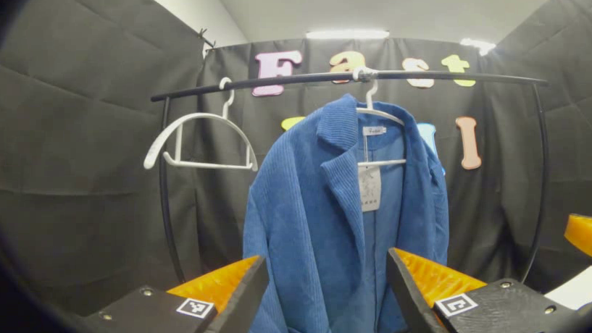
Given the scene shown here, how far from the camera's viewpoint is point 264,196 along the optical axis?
0.927 feet

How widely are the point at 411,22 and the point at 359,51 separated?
1.887 metres

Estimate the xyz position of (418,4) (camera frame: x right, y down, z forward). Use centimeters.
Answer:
(136.8, -206.8, 173.0)

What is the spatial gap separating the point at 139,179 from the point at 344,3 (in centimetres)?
278.9

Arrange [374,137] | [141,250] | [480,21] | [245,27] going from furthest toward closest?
1. [245,27]
2. [480,21]
3. [141,250]
4. [374,137]

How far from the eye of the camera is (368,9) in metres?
2.038

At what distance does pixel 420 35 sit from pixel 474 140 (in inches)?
95.36

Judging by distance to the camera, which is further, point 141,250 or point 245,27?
point 245,27

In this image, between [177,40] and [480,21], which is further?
[480,21]

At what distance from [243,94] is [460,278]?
129.4cm

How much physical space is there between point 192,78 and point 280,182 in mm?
1312

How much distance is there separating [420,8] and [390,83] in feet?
6.419

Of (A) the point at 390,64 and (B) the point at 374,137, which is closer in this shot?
(B) the point at 374,137

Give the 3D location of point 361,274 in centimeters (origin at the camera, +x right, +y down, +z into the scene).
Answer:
(9.9, 20.4, 33.0)

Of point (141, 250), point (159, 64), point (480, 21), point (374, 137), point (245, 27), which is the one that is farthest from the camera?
point (245, 27)

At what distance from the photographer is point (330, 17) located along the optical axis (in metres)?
2.319

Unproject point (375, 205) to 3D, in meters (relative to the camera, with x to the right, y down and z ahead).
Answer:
(0.148, 0.088, 0.415)

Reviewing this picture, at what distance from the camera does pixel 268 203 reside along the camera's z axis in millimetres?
285

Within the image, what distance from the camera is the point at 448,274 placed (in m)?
0.094

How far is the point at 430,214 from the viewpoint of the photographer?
0.377 metres

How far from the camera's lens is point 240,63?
1266 millimetres

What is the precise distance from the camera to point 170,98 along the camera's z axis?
482mm

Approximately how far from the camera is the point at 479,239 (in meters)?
0.896
